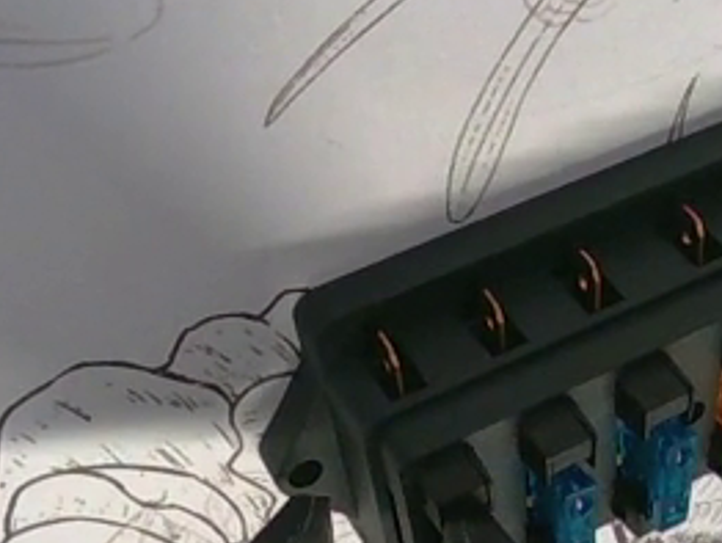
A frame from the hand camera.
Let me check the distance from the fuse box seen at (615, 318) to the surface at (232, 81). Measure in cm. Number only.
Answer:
5.8
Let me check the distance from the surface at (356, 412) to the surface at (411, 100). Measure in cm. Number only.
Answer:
4.0
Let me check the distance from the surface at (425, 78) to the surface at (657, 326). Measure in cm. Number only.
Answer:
4.4
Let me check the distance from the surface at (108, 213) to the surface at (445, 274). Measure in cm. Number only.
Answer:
4.5
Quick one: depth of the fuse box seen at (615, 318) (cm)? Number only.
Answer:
14.3
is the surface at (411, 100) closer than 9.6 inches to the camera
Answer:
Yep
